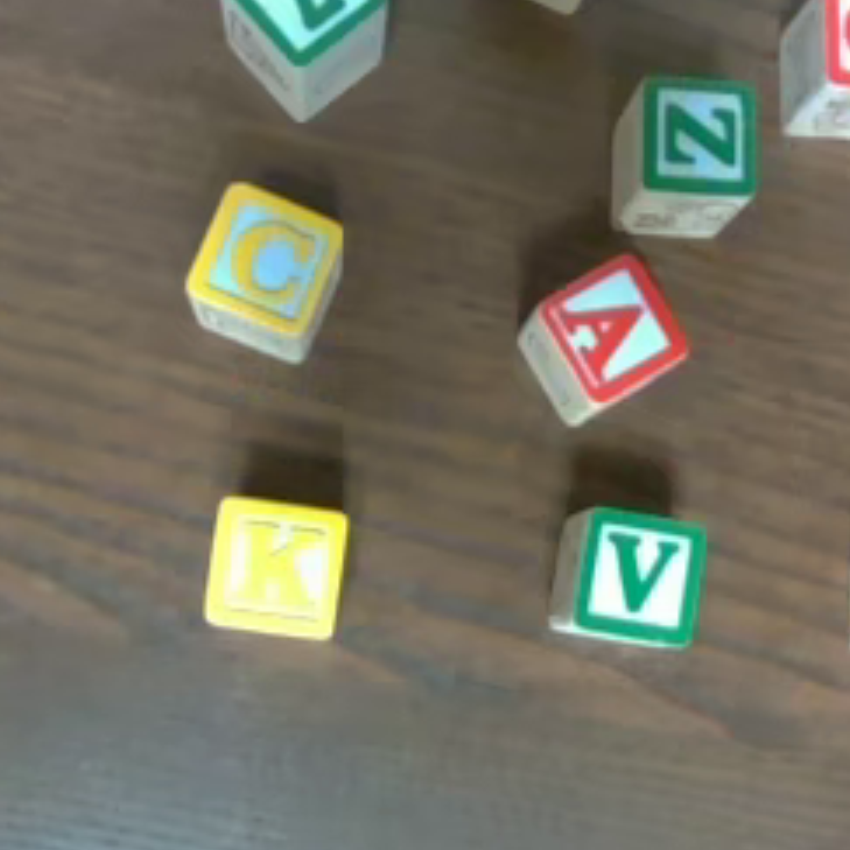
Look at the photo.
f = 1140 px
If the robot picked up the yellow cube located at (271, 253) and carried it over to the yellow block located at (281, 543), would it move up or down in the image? down
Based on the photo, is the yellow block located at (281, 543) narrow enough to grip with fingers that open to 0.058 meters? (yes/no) yes
